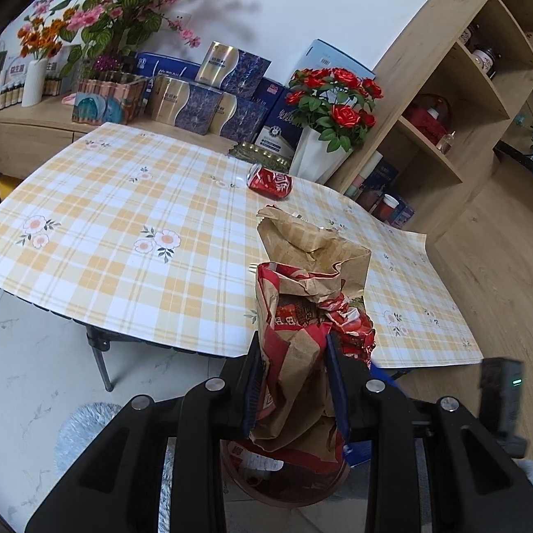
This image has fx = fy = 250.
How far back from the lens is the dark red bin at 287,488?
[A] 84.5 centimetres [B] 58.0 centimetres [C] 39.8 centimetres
C
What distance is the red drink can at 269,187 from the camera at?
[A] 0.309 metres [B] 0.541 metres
B
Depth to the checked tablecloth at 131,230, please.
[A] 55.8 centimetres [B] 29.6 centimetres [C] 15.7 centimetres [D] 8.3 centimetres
B
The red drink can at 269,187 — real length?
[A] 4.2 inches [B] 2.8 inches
A
